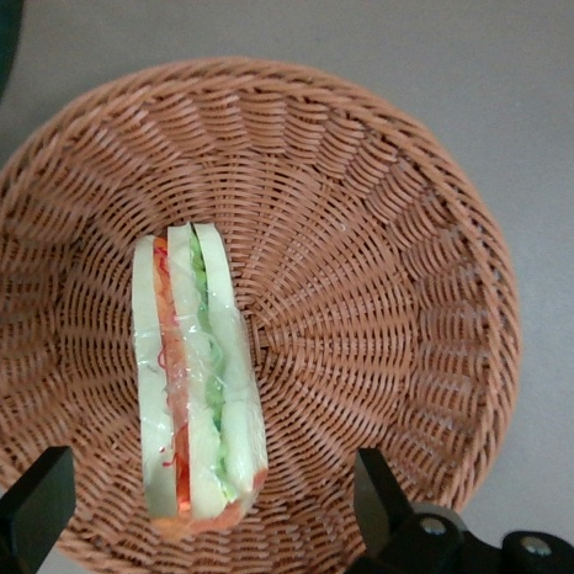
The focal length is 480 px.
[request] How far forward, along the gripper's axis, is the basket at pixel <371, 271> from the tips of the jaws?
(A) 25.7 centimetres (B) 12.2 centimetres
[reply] B
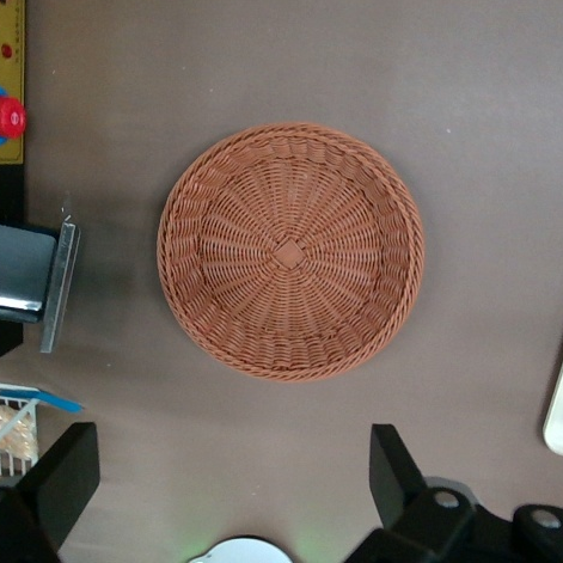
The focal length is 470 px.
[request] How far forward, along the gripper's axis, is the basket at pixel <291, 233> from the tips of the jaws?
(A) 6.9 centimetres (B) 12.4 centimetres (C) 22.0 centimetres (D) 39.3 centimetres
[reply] D
